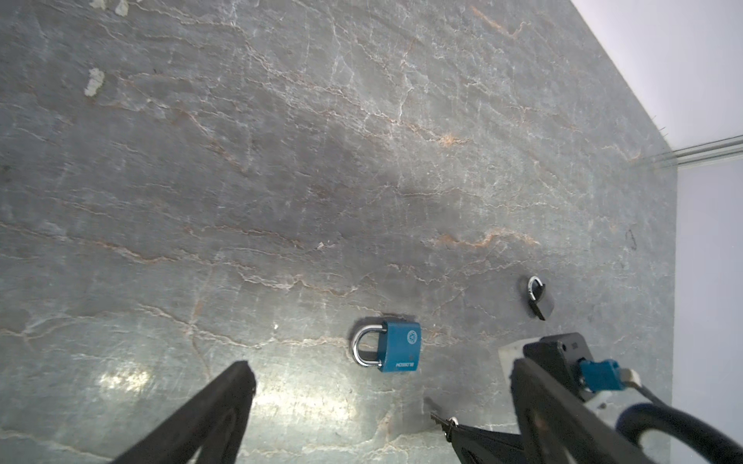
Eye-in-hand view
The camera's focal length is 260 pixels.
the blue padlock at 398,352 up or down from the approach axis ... Down
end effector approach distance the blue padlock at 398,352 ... 0.09 m
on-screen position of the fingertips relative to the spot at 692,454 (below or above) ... Above
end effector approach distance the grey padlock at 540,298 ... 0.18 m
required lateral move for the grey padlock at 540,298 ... Right
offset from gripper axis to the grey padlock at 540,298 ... Right 0.20 m, down 0.13 m
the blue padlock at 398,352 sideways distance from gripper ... Right 0.02 m
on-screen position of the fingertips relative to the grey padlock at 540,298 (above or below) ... Below
